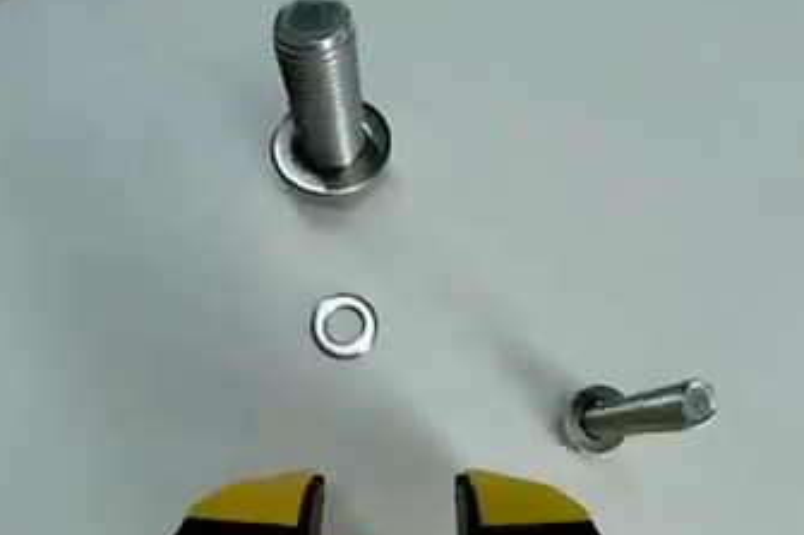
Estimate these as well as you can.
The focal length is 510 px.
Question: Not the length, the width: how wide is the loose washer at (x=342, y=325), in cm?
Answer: 2.0 cm

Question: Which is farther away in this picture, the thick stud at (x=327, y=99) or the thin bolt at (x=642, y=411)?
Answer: the thick stud

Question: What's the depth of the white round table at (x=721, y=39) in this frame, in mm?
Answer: 192 mm

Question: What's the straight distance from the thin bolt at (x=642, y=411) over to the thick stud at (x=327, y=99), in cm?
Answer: 10.4 cm

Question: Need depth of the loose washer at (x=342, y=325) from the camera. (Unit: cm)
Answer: 14.8 cm

